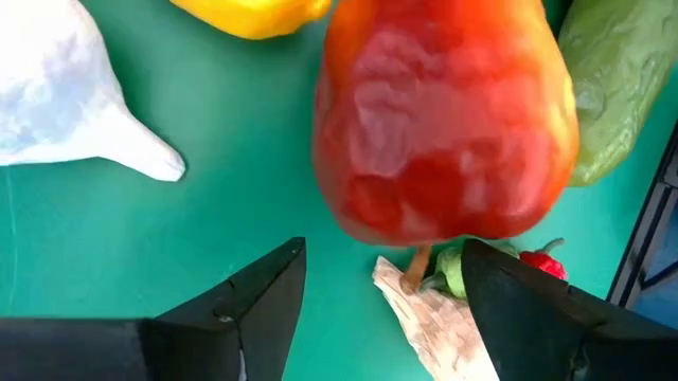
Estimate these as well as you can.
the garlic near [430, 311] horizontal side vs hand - right
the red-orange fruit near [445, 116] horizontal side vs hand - right
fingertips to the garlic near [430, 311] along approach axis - 2.0 cm
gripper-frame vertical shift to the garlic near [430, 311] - 3.9 cm down
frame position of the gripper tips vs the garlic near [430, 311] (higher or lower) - higher
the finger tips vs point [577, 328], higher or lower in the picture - higher
